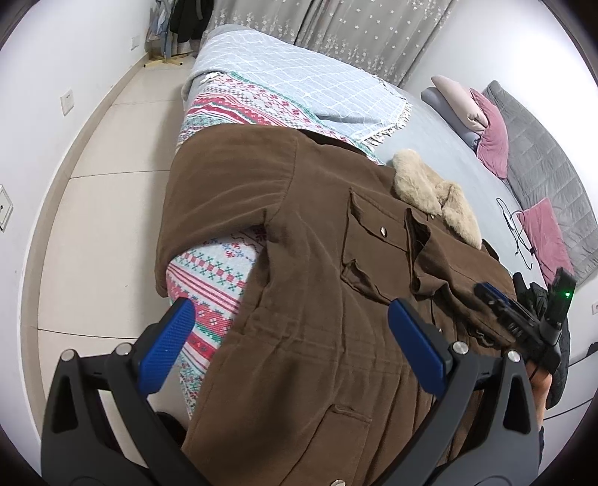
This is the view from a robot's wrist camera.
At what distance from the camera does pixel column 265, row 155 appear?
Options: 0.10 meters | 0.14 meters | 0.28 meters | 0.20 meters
0.28 meters
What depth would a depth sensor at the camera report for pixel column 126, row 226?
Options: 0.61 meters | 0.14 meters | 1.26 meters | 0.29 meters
0.61 meters
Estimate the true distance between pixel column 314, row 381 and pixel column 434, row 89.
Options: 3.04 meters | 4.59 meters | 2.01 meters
2.01 meters
